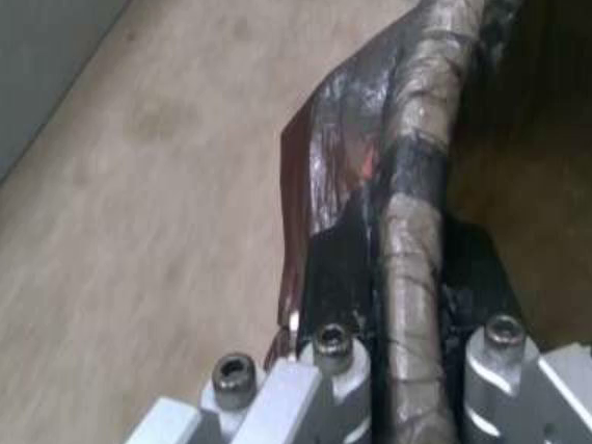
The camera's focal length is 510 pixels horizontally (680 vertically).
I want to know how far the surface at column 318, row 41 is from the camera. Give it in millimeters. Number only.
728
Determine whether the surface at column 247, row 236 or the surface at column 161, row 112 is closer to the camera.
surface at column 247, row 236
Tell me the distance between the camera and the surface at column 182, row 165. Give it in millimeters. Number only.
617
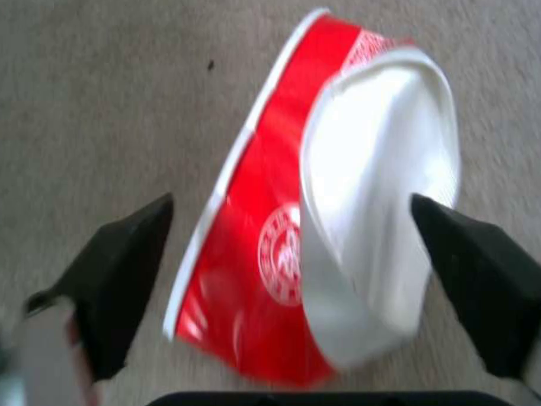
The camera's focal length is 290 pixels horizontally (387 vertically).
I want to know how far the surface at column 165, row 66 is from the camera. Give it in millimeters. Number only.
165
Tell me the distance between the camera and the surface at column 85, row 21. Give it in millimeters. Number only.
180
